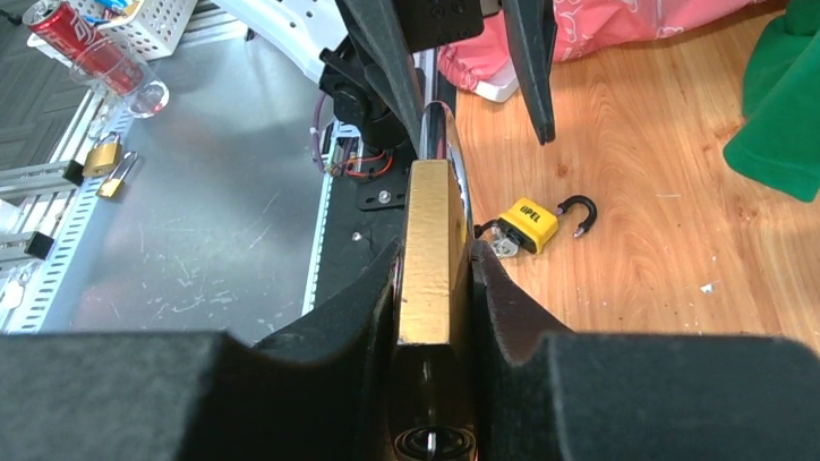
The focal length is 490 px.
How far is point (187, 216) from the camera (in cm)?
58.6
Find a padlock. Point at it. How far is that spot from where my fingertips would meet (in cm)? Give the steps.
Where the fingertips would meet: at (443, 250), depth ≈ 14.9 cm
Padlock: at (102, 160), depth ≈ 66.0 cm
Ahead = object depth - fingertip depth = 66.0 - 14.9 = 51.1 cm
Right of the fingertips ≈ -48.7 cm
Down from the fingertips ≈ -5.5 cm
Total distance = √(ahead² + right² + down²) = √(51.1² + (-48.7)² + (-5.5)²) = 70.8 cm
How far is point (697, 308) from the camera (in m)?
0.40
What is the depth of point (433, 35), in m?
0.23
